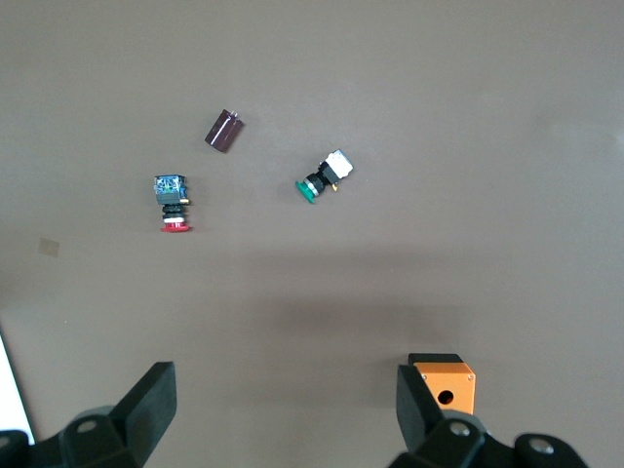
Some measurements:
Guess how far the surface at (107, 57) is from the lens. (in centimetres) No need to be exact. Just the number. 52
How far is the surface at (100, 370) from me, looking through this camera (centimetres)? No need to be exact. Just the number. 58
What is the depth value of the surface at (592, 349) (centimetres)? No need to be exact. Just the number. 57
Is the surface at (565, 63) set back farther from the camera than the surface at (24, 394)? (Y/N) N
